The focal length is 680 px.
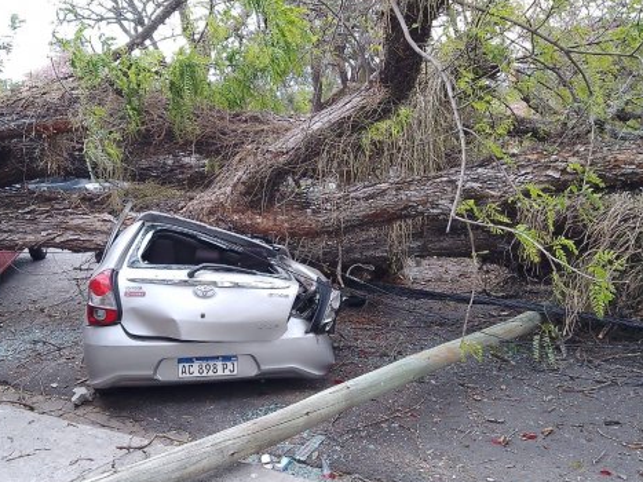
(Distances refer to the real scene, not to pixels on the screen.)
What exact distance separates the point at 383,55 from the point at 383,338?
2809 millimetres

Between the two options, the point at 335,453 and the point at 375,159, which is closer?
the point at 335,453

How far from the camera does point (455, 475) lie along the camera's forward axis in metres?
4.04

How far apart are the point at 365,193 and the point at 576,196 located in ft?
6.26

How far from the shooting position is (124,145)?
26.1 ft

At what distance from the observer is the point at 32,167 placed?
8912 mm

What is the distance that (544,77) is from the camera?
7485mm

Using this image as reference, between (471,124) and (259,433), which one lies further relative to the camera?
(471,124)

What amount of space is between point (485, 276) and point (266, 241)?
3.23 meters

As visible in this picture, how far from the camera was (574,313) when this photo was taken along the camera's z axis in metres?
6.07

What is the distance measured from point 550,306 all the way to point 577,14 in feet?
10.1

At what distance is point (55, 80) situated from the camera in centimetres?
807

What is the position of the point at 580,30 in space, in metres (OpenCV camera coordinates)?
(2.51, -2.04, 6.74)

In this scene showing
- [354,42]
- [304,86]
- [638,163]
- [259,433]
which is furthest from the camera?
[304,86]

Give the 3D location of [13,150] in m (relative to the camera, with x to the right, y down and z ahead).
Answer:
(-4.15, -1.21, 8.94)

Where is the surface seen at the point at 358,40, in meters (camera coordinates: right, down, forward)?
(0.46, -2.49, 8.46)

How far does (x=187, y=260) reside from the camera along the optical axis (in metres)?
5.92

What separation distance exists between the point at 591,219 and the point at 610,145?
792 millimetres

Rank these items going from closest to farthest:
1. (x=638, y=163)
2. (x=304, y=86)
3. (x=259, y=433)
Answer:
1. (x=259, y=433)
2. (x=638, y=163)
3. (x=304, y=86)

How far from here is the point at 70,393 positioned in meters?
5.59

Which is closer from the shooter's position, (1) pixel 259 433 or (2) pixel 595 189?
(1) pixel 259 433

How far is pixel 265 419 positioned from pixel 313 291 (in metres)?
1.55

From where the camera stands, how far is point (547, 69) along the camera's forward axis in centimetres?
685
